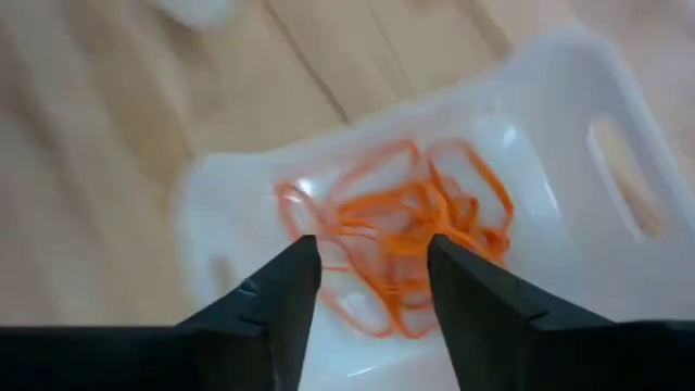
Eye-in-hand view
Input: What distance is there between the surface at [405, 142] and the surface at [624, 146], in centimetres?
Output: 13.4 centimetres
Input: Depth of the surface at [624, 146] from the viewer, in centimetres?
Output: 21.6 centimetres
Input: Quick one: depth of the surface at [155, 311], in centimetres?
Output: 23.5 centimetres
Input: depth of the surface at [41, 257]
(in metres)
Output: 0.250 metres
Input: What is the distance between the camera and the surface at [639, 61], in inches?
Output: 8.7 inches
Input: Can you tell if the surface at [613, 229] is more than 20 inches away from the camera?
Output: no
